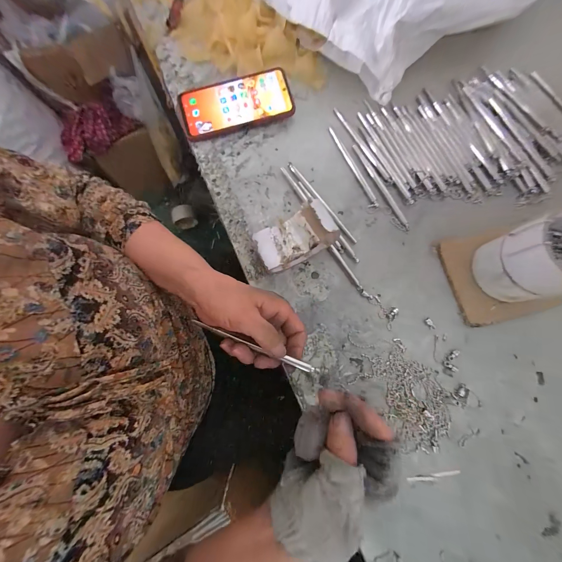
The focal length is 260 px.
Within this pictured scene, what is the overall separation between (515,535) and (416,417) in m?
0.15

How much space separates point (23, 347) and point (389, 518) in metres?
0.38

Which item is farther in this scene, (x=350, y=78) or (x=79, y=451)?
(x=350, y=78)

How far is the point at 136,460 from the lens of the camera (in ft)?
0.73

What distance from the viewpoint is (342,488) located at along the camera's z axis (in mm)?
170

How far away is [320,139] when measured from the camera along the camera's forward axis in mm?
389

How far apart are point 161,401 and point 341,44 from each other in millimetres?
514

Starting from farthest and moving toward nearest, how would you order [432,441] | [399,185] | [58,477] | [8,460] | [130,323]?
[399,185] > [432,441] > [130,323] > [58,477] > [8,460]

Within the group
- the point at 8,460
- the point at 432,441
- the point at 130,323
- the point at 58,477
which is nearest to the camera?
the point at 8,460

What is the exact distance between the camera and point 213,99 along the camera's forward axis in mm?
384

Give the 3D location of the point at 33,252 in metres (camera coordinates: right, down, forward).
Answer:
(-0.181, -0.021, 0.189)

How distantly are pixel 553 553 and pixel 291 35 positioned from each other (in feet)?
2.49

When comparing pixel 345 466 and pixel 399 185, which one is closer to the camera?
pixel 345 466

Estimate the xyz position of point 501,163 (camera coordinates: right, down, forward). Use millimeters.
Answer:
(320, -171, 375)

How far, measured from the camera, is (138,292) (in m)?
0.26

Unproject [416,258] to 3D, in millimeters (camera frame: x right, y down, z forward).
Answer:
(185, -31, 353)

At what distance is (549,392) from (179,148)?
881 mm

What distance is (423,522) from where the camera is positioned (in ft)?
0.95

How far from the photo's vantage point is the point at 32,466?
0.16 metres

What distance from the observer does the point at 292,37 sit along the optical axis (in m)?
0.42

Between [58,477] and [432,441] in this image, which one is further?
[432,441]

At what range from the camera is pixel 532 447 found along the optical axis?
30.8cm

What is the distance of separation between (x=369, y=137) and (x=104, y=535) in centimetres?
53.0
